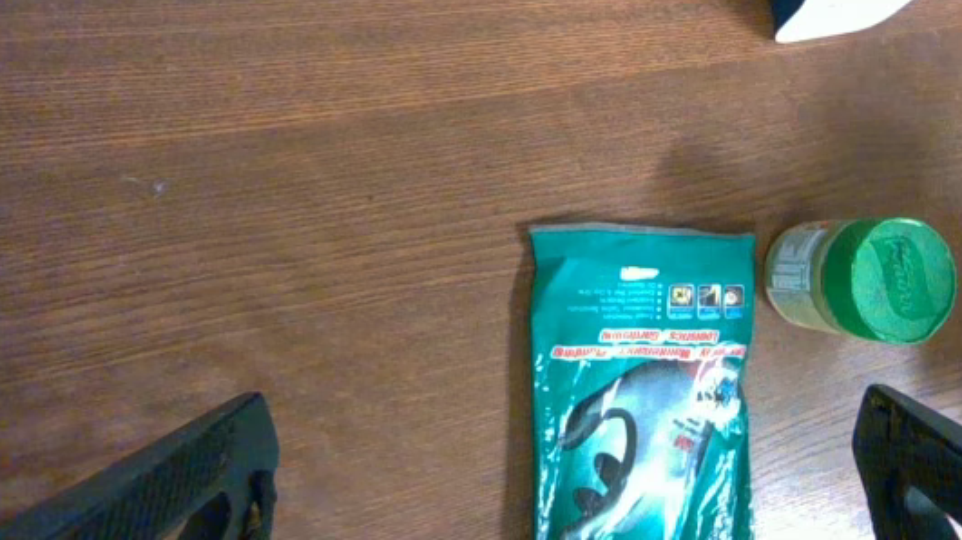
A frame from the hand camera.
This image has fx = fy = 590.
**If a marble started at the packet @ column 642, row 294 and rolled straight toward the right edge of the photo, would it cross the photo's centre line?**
no

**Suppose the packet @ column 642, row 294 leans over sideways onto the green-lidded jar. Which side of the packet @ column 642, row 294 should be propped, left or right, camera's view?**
right

